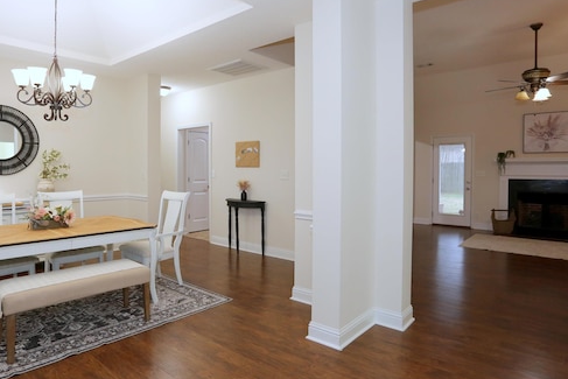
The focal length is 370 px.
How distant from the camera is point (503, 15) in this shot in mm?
4792

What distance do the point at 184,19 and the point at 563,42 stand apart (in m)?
5.81

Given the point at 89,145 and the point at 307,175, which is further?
the point at 89,145

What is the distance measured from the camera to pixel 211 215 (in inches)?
254

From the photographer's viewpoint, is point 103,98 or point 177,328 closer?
point 177,328

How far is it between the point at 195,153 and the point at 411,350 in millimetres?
5653

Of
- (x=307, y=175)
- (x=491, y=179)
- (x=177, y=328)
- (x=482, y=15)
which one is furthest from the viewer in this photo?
(x=491, y=179)

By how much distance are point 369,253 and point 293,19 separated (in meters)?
2.28

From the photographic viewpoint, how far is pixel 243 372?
2389mm

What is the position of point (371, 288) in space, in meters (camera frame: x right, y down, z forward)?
(0.73, 0.84, 3.23)

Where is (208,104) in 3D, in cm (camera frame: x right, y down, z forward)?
(-136, -151, 645)

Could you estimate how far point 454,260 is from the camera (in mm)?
5489

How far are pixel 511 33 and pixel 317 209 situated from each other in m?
4.55

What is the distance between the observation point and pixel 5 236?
2686mm

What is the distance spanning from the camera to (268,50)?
15.6ft

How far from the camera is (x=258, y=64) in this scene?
5.12 m

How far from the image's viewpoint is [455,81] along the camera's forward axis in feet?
25.3

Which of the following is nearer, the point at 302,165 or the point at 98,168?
the point at 302,165

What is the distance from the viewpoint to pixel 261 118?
569 cm

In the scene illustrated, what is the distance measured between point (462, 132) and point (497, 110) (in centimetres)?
74

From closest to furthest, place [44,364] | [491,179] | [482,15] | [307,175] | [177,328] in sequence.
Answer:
[44,364] < [177,328] < [307,175] < [482,15] < [491,179]

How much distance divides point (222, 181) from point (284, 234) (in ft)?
5.16

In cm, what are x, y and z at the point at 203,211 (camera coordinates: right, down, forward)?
(-171, 47, 769)
